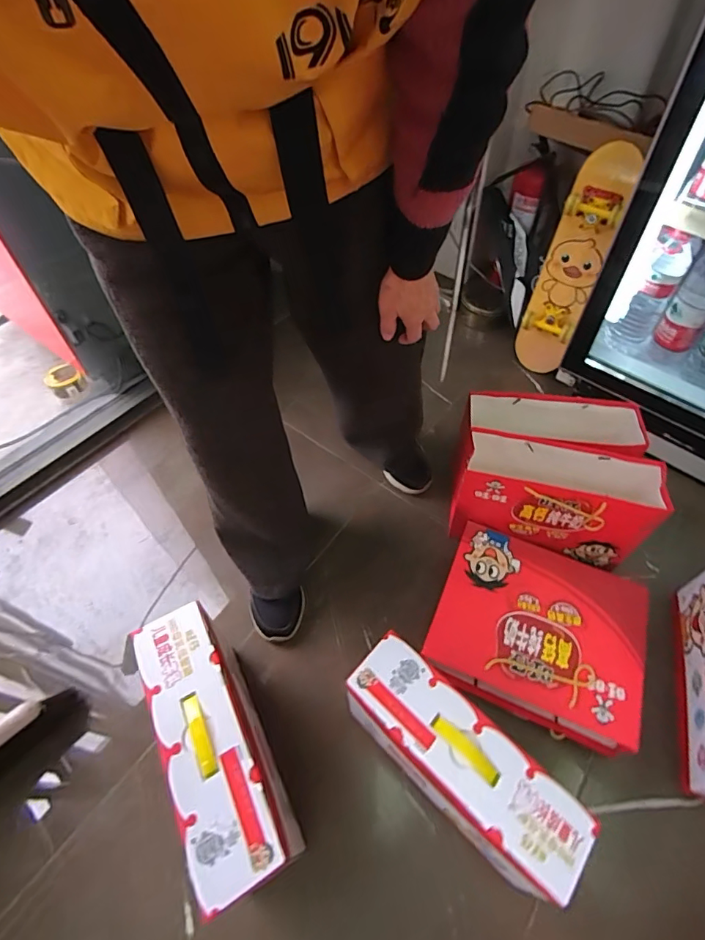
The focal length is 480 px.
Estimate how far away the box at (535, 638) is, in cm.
87.3
